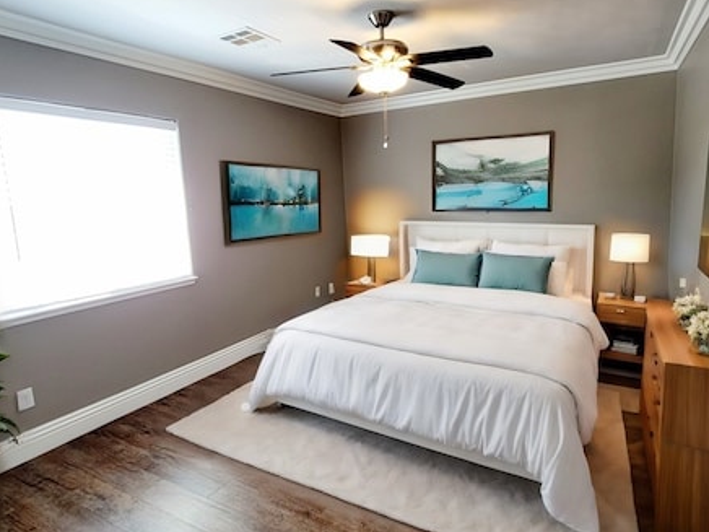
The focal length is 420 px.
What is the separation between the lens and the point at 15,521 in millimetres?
2213

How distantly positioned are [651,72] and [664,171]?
2.71 feet

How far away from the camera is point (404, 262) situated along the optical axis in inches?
186

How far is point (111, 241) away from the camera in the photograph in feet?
10.3

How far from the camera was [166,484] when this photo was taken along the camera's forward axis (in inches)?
95.5

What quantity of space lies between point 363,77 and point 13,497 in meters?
2.91

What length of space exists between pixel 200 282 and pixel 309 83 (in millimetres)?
2063

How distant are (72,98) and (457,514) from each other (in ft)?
10.9

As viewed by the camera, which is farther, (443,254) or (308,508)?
(443,254)

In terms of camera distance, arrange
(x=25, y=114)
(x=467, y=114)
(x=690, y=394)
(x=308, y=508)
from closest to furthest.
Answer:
(x=690, y=394) < (x=308, y=508) < (x=25, y=114) < (x=467, y=114)

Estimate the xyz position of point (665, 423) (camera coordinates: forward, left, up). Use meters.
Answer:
(1.61, -1.25, -0.63)

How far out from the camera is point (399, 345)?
8.20 ft

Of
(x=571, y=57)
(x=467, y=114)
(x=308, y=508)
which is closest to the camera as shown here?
(x=308, y=508)

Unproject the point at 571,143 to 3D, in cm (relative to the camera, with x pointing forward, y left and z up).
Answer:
(368, -201, 113)

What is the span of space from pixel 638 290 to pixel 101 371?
4.27 metres

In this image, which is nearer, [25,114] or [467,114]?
[25,114]

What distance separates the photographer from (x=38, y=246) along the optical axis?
2774mm

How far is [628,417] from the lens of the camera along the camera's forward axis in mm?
2778

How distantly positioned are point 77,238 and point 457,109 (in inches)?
136

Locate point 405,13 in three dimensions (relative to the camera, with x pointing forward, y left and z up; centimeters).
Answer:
(241, -31, 149)

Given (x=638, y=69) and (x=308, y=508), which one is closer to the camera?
(x=308, y=508)

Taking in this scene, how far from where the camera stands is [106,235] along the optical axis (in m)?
3.12

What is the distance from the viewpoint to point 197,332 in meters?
3.70
